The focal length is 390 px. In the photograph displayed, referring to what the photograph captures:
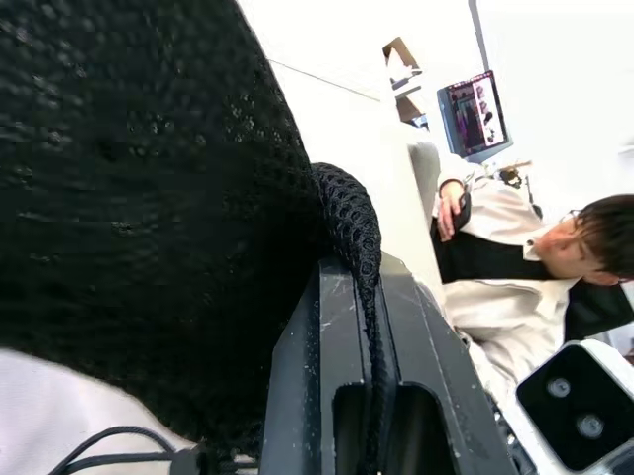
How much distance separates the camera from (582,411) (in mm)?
149

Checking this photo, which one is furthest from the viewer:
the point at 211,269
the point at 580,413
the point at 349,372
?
the point at 580,413

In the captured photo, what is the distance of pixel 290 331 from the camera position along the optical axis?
2.52 inches

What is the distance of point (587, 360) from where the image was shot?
154 millimetres

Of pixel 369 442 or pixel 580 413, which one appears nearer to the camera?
pixel 369 442

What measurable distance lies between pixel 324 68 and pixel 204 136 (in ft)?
1.219

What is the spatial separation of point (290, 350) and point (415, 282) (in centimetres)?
2.7

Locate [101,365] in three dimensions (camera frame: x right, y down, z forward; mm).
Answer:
(-40, 24, 72)

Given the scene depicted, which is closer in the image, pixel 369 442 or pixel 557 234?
pixel 369 442

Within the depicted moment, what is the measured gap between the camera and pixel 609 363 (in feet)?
0.538

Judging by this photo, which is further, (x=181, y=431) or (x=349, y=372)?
(x=181, y=431)

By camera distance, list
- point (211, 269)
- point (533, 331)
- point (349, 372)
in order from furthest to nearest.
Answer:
point (533, 331) → point (211, 269) → point (349, 372)

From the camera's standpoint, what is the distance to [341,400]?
56mm

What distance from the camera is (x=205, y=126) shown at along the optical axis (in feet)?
0.220

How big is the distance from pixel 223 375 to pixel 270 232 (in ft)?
0.108

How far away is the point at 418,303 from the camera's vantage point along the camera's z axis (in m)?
0.069

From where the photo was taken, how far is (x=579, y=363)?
0.156m

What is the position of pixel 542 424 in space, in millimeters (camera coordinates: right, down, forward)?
(92, 76, 158)

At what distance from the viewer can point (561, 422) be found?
15.4 centimetres

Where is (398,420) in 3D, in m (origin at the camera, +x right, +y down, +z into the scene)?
(0.012, 0.027, 0.059)

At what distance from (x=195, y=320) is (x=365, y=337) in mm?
36
